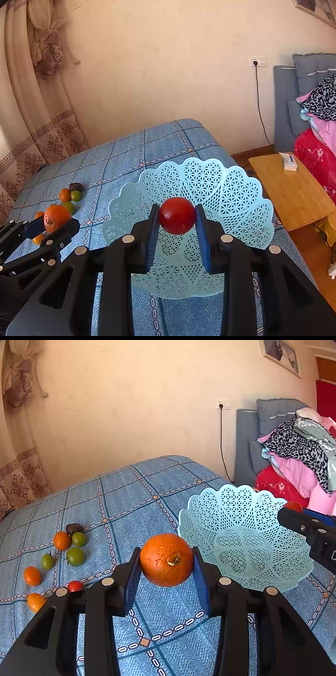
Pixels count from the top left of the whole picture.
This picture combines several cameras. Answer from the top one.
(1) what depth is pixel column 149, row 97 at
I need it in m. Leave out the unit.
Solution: 1.101
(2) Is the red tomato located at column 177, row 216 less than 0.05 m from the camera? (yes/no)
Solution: No
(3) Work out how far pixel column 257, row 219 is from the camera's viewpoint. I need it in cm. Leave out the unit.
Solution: 16.9
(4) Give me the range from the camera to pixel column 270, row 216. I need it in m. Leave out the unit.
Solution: 0.148
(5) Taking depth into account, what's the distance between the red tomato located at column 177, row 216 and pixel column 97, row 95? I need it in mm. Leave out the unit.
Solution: 1240
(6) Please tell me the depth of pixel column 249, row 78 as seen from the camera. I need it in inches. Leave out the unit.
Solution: 40.4
